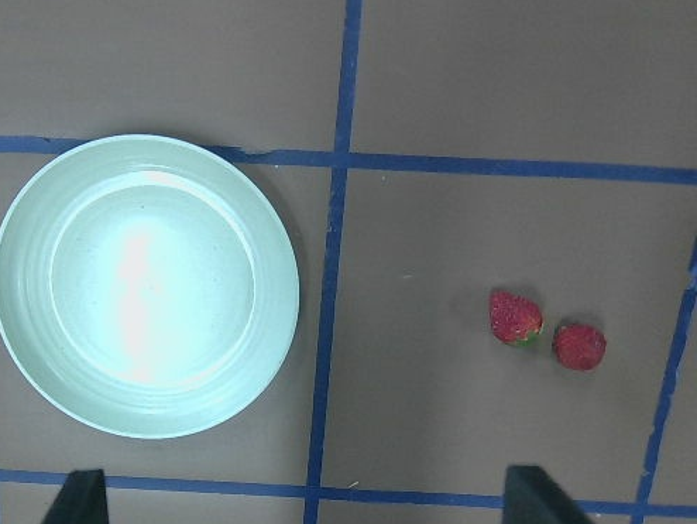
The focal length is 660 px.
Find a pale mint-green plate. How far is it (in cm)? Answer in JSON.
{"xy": [147, 277], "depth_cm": 43.2}
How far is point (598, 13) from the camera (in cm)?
39.0
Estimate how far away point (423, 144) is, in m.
0.413
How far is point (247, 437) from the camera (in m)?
0.469
